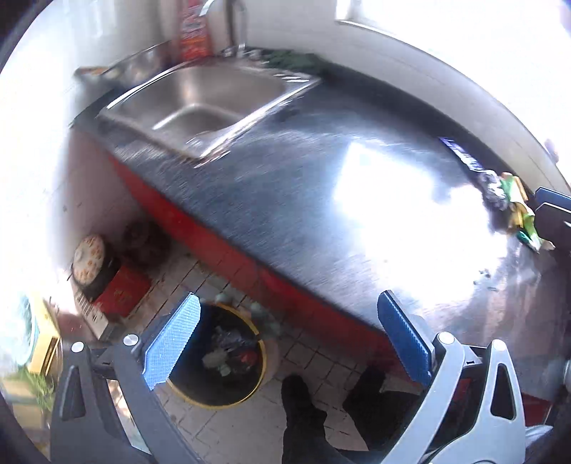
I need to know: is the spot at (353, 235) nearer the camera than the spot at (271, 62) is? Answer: Yes.
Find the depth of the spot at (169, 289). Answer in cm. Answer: The camera sees the spot at (169, 289) at a depth of 94.1 cm.
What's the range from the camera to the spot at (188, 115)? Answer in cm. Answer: Along the camera's viewing axis, the spot at (188, 115) is 62.2 cm out.
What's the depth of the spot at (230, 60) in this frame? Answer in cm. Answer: The spot at (230, 60) sits 49.2 cm from the camera.
